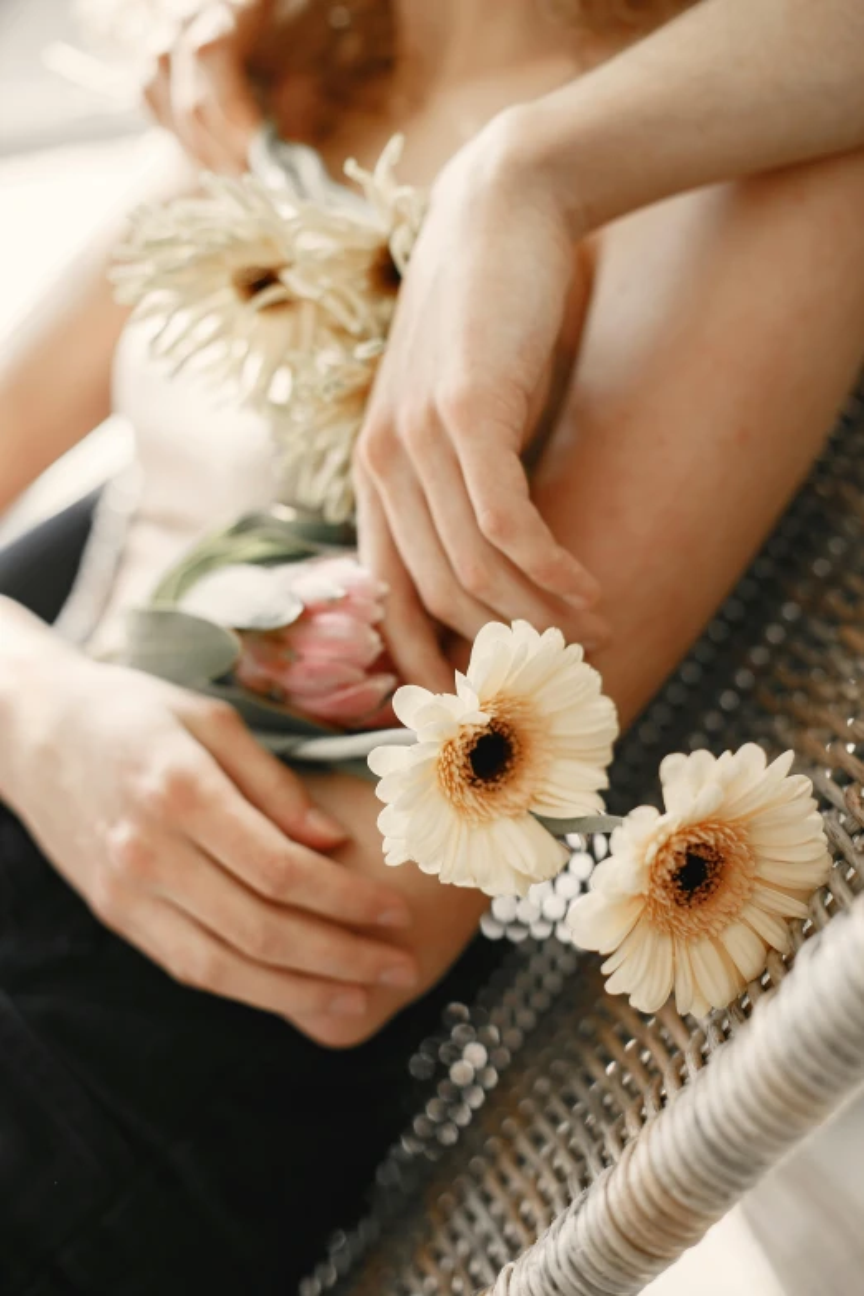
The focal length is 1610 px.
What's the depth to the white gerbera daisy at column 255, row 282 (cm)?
55.2
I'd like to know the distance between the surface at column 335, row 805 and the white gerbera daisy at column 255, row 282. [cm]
18.1
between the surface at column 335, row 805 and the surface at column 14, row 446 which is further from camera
surface at column 14, row 446
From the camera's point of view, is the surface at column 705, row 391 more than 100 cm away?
No
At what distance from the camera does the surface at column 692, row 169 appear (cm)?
50.2
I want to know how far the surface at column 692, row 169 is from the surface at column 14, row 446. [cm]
40.4
